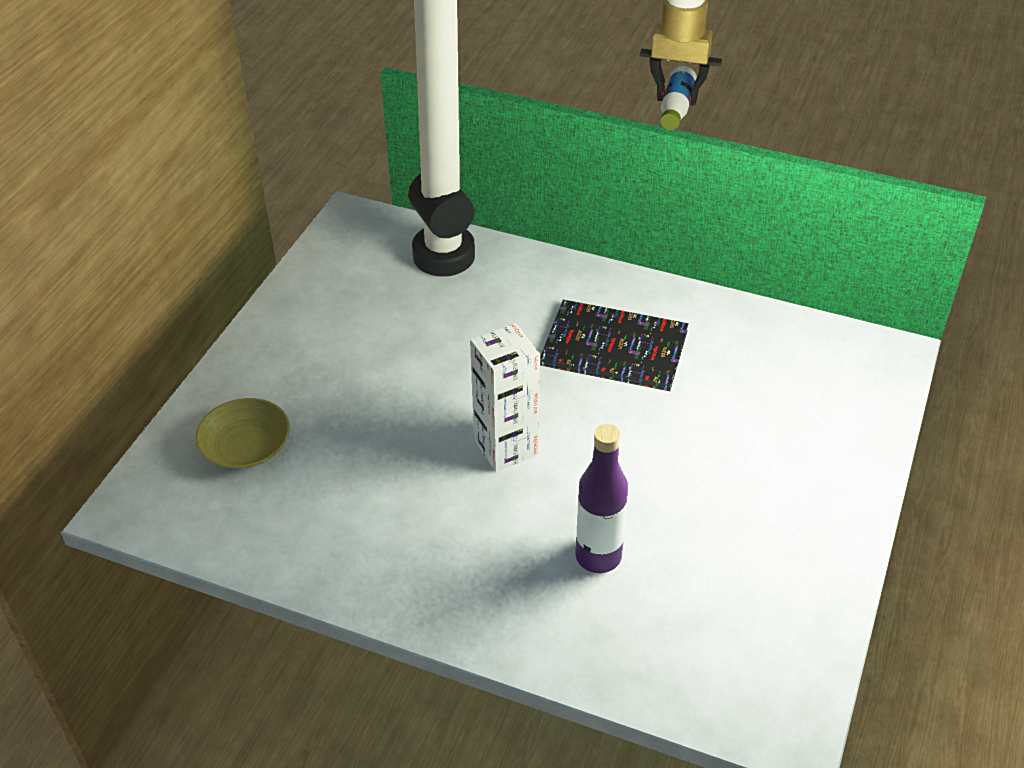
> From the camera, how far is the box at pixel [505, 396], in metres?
Around 1.65 m.
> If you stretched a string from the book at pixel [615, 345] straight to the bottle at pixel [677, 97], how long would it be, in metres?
Just about 0.44 m.
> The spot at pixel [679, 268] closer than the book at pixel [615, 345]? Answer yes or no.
No.
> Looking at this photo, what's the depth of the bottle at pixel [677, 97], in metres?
Around 2.05 m.
